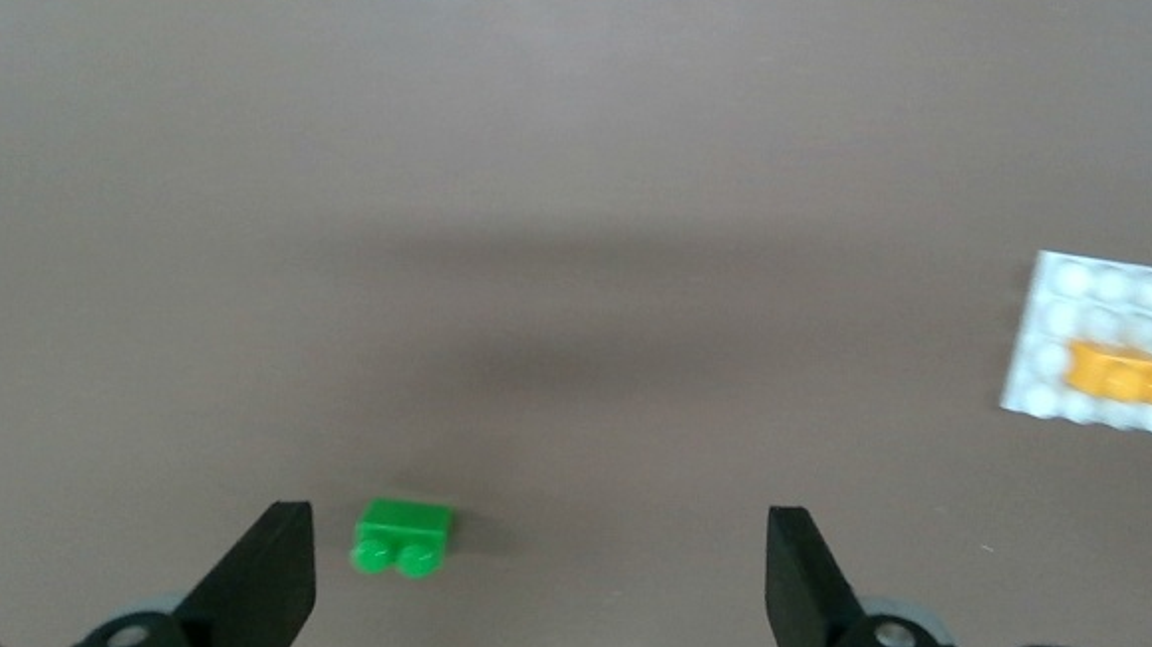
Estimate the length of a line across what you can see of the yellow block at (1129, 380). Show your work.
True size ≈ 3.7 cm
Edges: (1126, 399), (1134, 350)
Apparent size = √((1134 − 1126)² + (399 − 350)²) = 50 px
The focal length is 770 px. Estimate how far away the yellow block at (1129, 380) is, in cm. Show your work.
Distance from the camera = focal length × true size / apparent size = 770 × 3.7 / 50 = 57.0 cm
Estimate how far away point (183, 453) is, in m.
0.59
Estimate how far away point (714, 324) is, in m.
0.58
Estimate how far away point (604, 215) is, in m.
0.56
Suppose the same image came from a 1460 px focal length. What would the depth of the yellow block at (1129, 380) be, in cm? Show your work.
Distance from the camera = focal length × true size / apparent size = 1460 × 3.7 / 50 = 108.0 cm
